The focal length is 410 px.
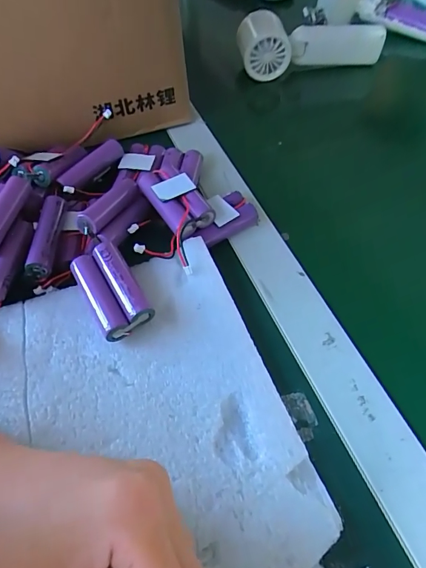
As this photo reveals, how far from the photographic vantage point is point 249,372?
10.17 inches

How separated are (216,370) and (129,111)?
0.27 meters

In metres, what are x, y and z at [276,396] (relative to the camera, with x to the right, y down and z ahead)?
(0.039, 0.069, 0.251)

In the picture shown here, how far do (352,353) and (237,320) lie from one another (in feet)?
0.26

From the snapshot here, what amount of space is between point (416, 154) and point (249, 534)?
598 mm

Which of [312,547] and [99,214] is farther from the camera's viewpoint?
[99,214]

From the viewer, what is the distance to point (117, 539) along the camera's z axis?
0.473ft

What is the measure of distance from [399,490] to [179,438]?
12.6cm

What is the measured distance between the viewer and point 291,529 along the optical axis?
0.21 metres

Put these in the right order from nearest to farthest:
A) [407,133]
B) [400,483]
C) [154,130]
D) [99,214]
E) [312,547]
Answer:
[312,547], [400,483], [99,214], [154,130], [407,133]

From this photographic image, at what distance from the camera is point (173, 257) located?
1.013ft

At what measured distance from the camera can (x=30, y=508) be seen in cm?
15.2

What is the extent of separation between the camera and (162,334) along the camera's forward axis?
0.28 m

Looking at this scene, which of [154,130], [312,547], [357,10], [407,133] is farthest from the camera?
[407,133]

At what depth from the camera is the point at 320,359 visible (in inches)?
10.82

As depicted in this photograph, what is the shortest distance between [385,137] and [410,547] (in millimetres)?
542

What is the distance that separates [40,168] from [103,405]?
202mm

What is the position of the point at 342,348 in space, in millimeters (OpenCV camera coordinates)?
(87, 44, 278)

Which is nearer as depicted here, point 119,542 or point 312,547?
point 119,542

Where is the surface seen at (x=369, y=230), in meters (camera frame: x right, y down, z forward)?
(0.267, -0.092, 0.698)

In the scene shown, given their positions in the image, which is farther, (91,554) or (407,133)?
(407,133)

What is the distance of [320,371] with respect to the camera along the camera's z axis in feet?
0.88

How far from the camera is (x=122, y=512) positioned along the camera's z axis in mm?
148
